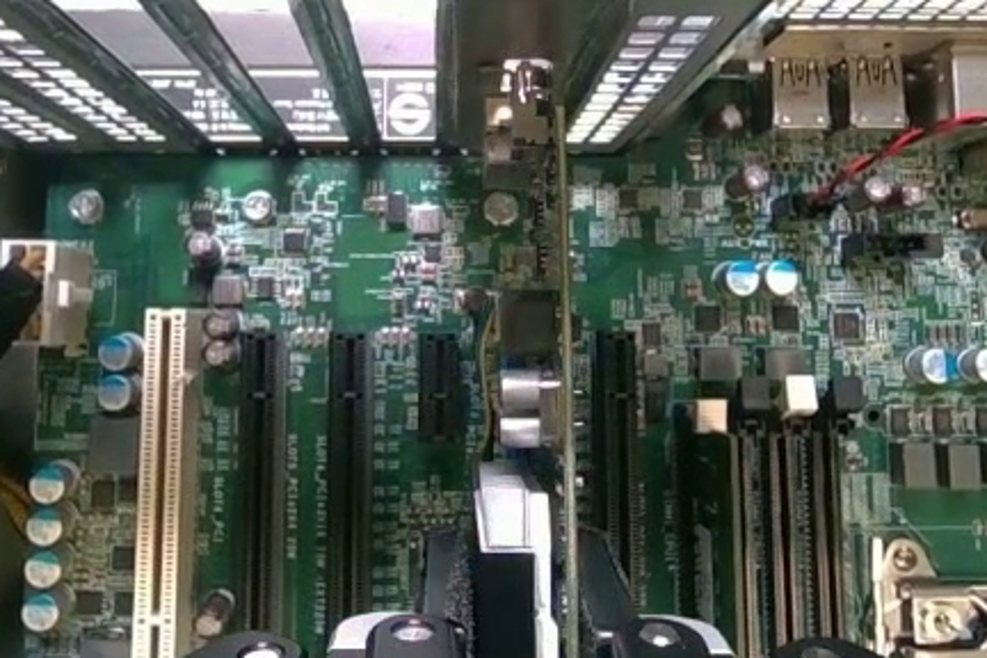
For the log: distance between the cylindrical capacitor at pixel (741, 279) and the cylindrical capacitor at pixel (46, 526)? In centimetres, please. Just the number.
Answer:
16.9
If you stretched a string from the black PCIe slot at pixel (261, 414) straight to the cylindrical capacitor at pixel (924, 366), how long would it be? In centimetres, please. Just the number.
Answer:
15.6
